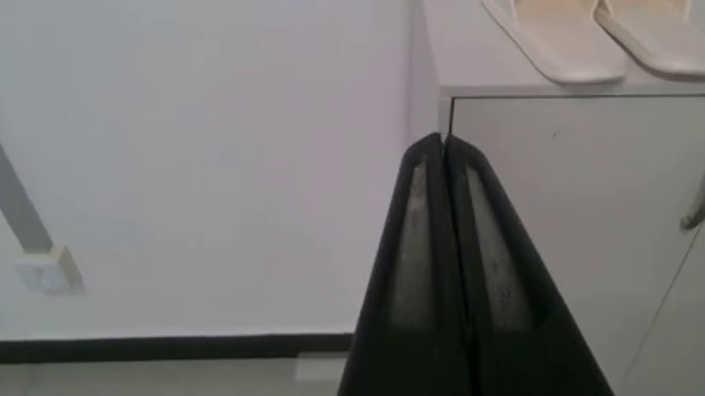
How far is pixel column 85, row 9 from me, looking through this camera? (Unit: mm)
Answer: Around 567mm.
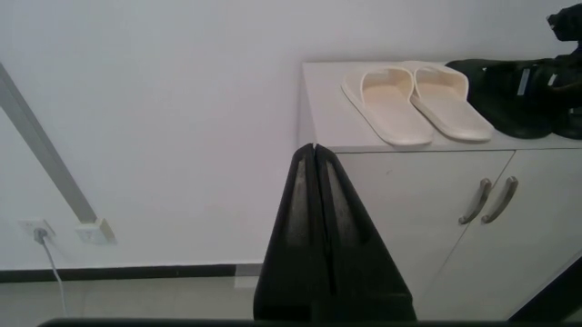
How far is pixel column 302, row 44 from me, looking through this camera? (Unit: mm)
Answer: Around 480mm.
